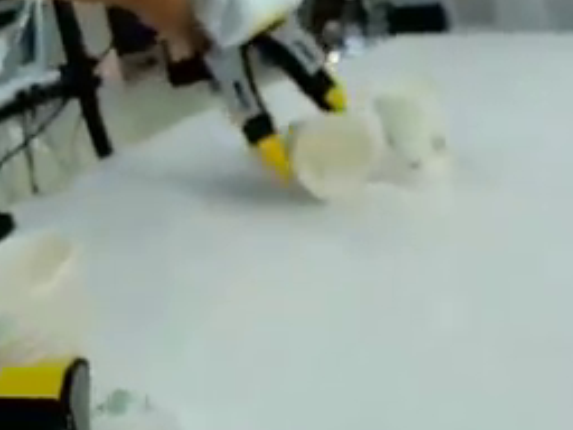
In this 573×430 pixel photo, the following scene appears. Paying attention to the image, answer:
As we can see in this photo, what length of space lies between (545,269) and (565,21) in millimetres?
905

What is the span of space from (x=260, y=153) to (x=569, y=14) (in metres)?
0.890

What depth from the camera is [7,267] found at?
0.616 feet

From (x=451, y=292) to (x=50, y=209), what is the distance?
49.7 centimetres

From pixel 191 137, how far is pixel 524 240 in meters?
0.524

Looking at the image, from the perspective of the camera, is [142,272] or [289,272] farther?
[142,272]

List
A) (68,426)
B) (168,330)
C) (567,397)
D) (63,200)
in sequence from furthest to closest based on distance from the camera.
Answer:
1. (63,200)
2. (168,330)
3. (567,397)
4. (68,426)

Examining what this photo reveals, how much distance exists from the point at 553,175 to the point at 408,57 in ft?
2.097

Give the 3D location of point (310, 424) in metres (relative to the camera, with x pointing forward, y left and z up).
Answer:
(0.207, -0.009, -0.099)

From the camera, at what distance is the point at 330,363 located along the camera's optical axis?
24.0cm

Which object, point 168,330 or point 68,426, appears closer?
point 68,426

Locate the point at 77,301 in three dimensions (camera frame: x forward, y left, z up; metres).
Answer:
(0.163, 0.078, -0.033)

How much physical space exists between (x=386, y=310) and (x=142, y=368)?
149 mm

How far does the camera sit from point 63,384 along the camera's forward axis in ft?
0.311

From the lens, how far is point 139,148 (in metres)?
0.715

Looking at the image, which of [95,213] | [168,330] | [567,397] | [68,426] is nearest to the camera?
[68,426]

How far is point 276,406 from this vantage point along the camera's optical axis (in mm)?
221

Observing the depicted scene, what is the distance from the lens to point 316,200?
0.417 meters

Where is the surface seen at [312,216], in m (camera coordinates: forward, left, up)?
(0.393, -0.021, -0.001)

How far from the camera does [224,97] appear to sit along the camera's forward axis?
37.3 cm

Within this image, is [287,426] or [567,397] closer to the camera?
[567,397]

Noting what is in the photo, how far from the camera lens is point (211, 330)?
0.288m

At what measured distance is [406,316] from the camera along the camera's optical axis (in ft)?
0.841
